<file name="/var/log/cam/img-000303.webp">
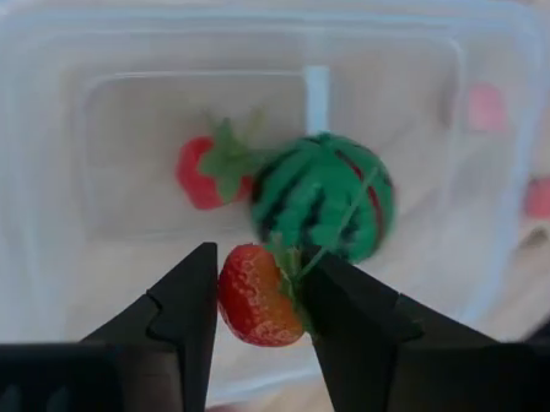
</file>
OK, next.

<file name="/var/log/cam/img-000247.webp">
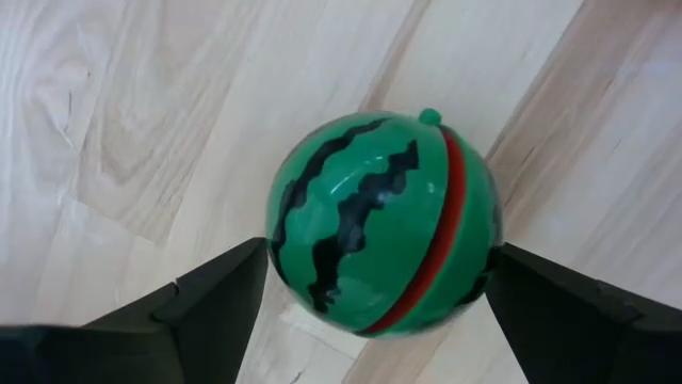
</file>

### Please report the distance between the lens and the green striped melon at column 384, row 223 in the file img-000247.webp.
Its depth is about 0.077 m.

